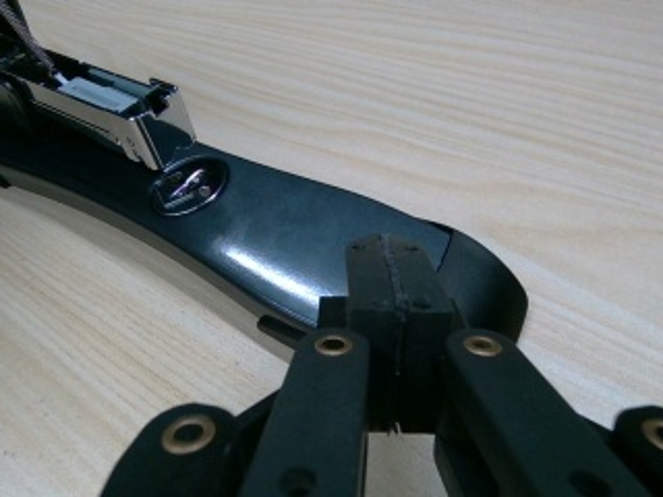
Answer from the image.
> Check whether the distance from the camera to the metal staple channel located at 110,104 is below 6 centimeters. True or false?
False
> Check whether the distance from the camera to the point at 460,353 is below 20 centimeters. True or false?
True
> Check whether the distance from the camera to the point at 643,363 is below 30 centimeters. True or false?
True
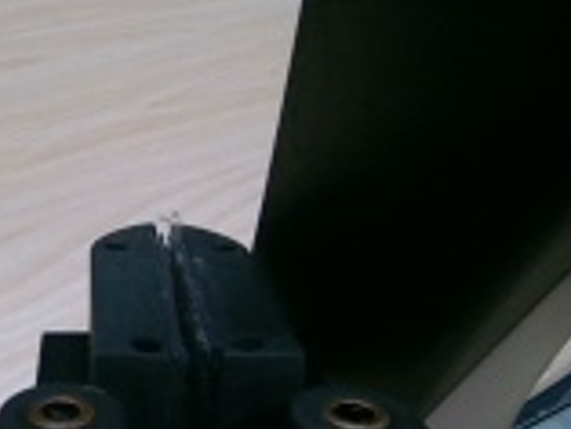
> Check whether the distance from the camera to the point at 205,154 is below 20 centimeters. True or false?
False
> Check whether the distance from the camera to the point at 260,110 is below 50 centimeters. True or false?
True
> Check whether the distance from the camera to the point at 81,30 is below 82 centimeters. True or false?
True
